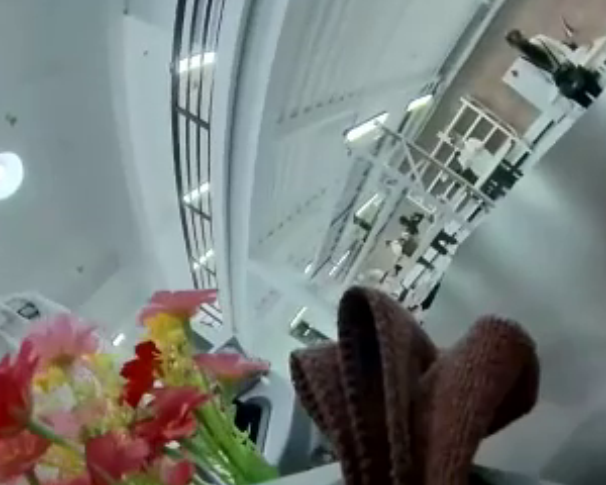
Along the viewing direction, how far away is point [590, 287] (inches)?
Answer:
5.1 inches.
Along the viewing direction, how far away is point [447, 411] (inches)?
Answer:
2.6 inches.
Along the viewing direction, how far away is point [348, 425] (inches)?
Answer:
2.9 inches.
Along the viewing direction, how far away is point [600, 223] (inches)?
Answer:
6.1 inches.
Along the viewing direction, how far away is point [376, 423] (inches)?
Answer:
2.8 inches.
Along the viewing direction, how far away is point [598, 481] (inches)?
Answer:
2.1 inches.
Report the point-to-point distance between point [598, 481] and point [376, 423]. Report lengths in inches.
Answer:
3.8 inches.
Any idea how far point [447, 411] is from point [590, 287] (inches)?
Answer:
5.9 inches.
